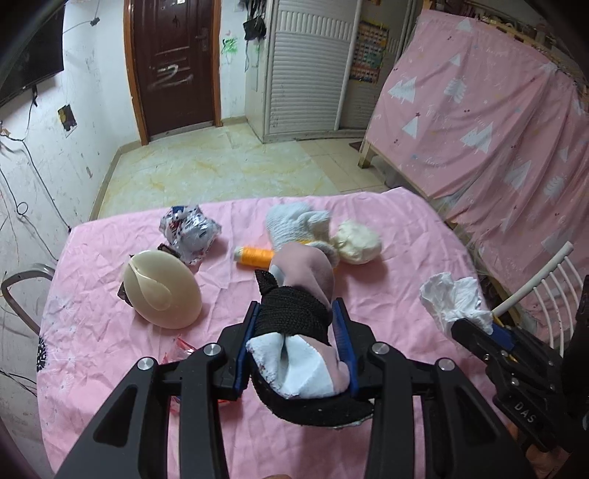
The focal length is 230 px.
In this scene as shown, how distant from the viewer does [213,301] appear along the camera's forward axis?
198 mm

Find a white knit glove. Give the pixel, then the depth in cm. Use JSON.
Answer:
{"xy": [298, 225], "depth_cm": 19.5}

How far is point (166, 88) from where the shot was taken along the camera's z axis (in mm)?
1503

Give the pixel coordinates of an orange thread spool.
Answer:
(254, 255)

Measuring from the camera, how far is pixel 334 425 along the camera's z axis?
63mm

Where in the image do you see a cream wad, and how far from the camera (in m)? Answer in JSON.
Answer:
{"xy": [359, 241], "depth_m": 0.214}

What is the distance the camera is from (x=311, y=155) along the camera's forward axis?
179.1cm

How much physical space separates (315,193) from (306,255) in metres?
1.430

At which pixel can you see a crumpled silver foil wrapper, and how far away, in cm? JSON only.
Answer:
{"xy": [190, 230], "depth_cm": 21.6}

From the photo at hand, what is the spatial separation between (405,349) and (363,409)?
146 millimetres

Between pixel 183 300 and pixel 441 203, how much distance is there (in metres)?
1.430

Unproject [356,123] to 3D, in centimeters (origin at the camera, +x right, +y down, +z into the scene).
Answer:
(63.5, -134.5, 204.8)

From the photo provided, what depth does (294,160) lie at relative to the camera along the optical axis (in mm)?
1716

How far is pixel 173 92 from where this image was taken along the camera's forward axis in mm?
1566

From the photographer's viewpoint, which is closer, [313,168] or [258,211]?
[258,211]

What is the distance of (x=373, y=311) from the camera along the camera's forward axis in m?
0.208

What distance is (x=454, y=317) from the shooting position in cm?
13.1

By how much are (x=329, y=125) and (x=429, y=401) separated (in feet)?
7.523

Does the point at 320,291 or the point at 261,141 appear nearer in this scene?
the point at 320,291

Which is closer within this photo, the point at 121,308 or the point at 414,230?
the point at 121,308

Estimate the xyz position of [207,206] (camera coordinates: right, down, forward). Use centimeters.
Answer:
(-11.2, -5.7, 26.9)
